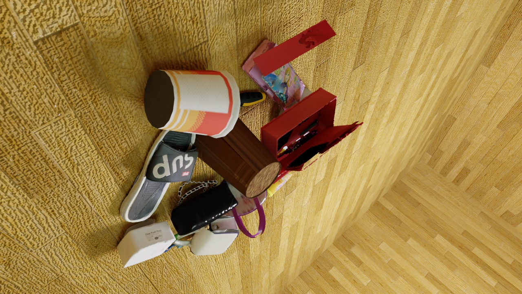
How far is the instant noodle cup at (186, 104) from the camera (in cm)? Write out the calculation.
Edges: (144, 103), (240, 103)
Real size ≈ 16.6 cm
Size in the image = 240 - 144 = 96 px
Focal length ≈ 370 px
Depth = focal length * real size / size in the image = 370 * 16.6 / 96 = 64.0 cm
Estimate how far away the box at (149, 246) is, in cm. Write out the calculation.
Edges: (118, 252), (172, 231)
Real size ≈ 13.7 cm
Size in the image = sqrt((172 - 118)^2 + (252 - 231)^2) = 58 px
Depth = focal length * real size / size in the image = 370 * 13.7 / 58 = 87.4 cm
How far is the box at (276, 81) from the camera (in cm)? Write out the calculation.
Edges: (253, 51), (300, 100)
Real size ≈ 15.4 cm
Size in the image = sqrt((300 - 253)^2 + (100 - 51)^2) = 68 px
Depth = focal length * real size / size in the image = 370 * 15.4 / 68 = 83.8 cm
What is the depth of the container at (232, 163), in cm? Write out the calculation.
Edges: (197, 135), (255, 197)
Real size ≈ 18.5 cm
Size in the image = sqrt((255 - 197)^2 + (197 - 135)^2) = 85 px
Depth = focal length * real size / size in the image = 370 * 18.5 / 85 = 80.5 cm
